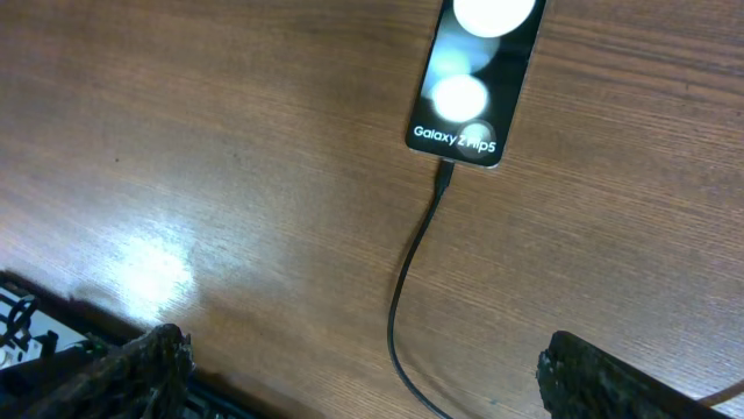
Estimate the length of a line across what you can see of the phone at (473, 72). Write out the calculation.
True span ≈ 6.9 cm
Opposite edges: (428, 60), (521, 86)
Apparent span = √((521 - 428)² + (86 - 60)²) = 97 px
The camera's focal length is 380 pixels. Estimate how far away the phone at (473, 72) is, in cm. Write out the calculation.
Depth = focal length · true span / apparent span = 380 · 6.9 / 97 = 27.0 cm
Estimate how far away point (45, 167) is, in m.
0.408
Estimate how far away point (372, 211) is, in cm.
29.6
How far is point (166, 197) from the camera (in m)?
0.357
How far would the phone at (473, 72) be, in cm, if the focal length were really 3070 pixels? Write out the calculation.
Depth = focal length · true span / apparent span = 3070 · 6.9 / 97 = 218.4 cm
